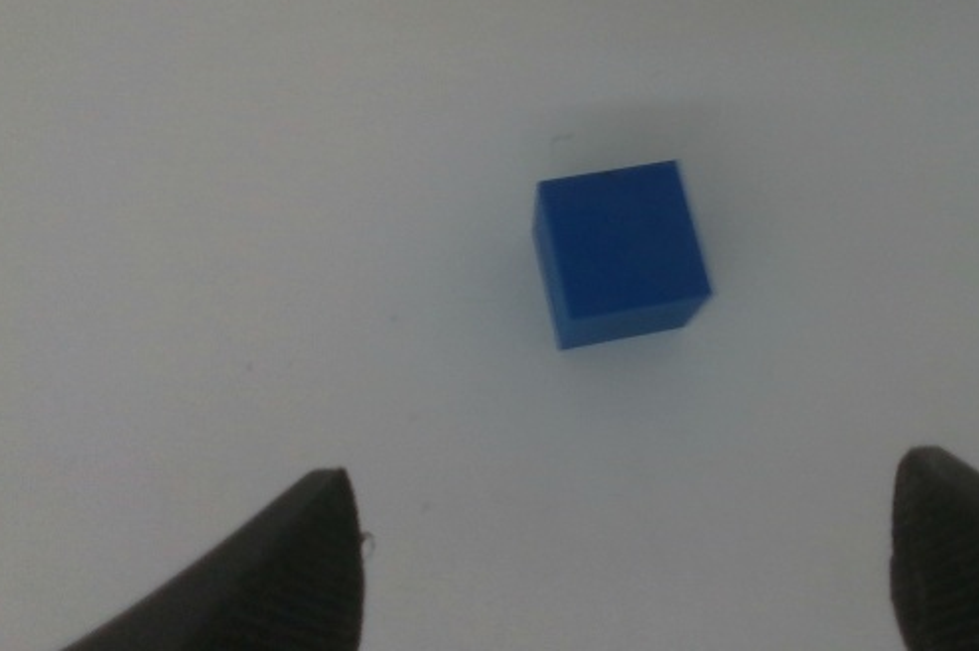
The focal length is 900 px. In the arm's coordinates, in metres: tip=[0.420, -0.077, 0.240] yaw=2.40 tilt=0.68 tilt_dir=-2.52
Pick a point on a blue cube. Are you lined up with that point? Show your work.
Blue cube: pixel (622, 253)
Going straight down, the gripper lands at: (529, 556)
Gap right in the picture ≈ 0.029 m
Gap up in the picture ≈ 0.099 m
Picture right, in the arm's axes = (cos(yaw), sin(yaw)) = (cos(2.40), sin(2.40)) = (-0.737, 0.675)
Picture up, in the arm's axes = (-sin(yaw), cos(yaw)) = (-0.675, -0.737)
Move = gap right · picture right + gap up · picture up = 0.029 · (-0.737, 0.675) + 0.099 · (-0.675, -0.737) = (-0.088, -0.053) m
Target = tip + move = (0.420, -0.077) + (-0.088, -0.053) = (0.332, -0.130) m
Length of the move = √((-0.088)² + (-0.053)²) = 0.103 m
Lined up (within 0.02 m)? 0.103 ≥ 0.02, so no
